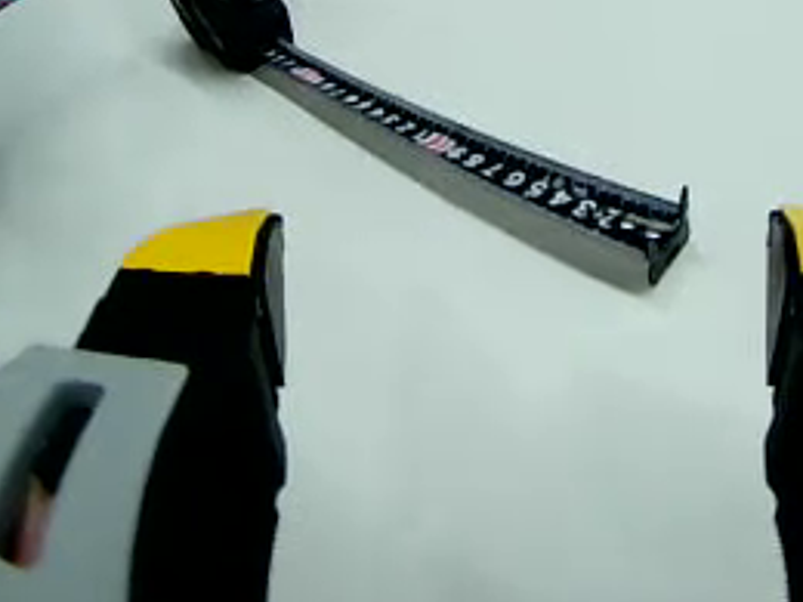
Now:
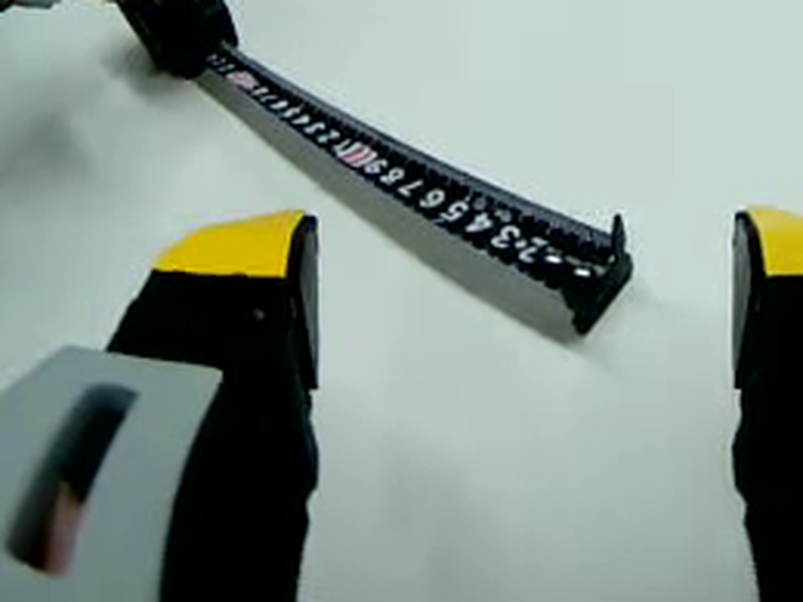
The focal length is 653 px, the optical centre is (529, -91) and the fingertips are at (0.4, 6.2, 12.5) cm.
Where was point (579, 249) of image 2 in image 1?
[650, 217]
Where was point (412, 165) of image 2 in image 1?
[491, 151]
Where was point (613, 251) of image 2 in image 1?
[678, 217]
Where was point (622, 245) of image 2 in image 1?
[685, 213]
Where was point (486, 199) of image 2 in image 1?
[564, 178]
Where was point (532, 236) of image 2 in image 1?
[608, 207]
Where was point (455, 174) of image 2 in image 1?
[533, 158]
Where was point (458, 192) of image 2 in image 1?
[537, 173]
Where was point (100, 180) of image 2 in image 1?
[155, 163]
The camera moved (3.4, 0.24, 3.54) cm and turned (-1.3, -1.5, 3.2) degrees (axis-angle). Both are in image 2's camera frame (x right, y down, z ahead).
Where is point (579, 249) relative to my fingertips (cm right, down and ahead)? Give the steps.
Same point in image 1: (650, 217)
Lens distortion: too large to triangulate
Depth by eye ≈ 14.5 cm
Right of the camera ≈ 1.2 cm
Down from the camera ≈ 8.4 cm
From the fingertips = (right, down, depth) − fingertips = (1.2, 8.4, 14.5) − (0.4, 6.2, 12.5) = (0.8, 2.2, 2.0) cm
If I closed now, would that point be between the fingertips? no
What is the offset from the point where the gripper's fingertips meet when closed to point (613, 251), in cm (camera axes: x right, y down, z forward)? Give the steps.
Same point in image 1: (678, 217)
Lens distortion: too large to triangulate
Depth by eye ≈ 14.1 cm
Right of the camera ≈ 2.0 cm
Down from the camera ≈ 8.2 cm
From the fingertips = (right, down, depth) − fingertips = (2.0, 8.2, 14.1) − (0.4, 6.2, 12.5) = (1.6, 2.0, 1.6) cm
If I closed now, would that point be between the fingertips? no
